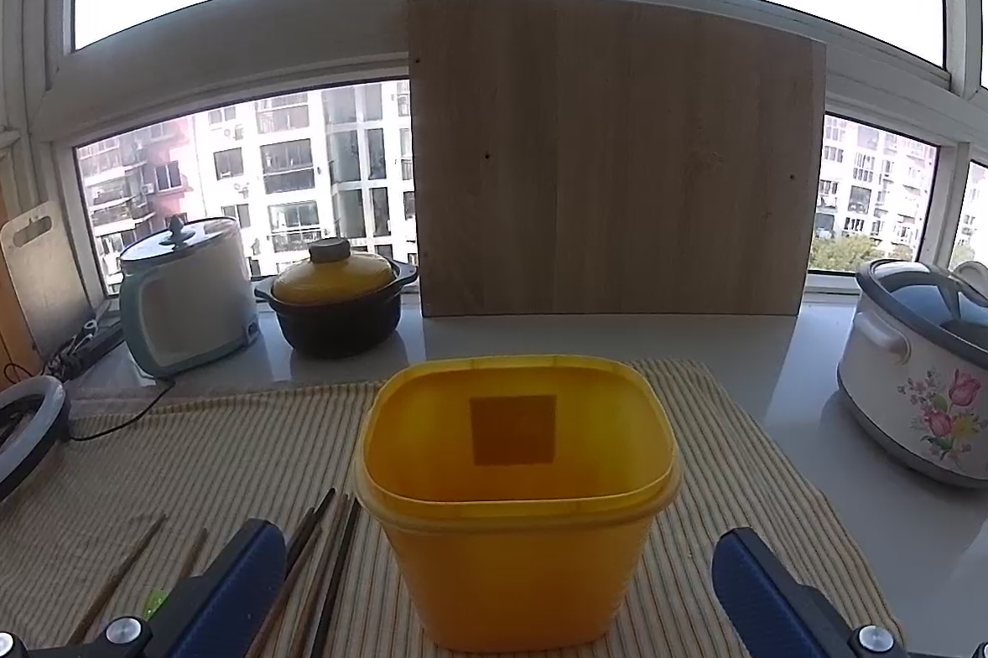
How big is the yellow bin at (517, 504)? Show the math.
Real span ~ 12.4 cm
Edges: (369, 511), (675, 496)
Apparent span = sqrt((675 - 369)**2 + (511 - 496)**2) = 306 px
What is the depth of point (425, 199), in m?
0.595
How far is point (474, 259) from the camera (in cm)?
63.2
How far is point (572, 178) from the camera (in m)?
0.585
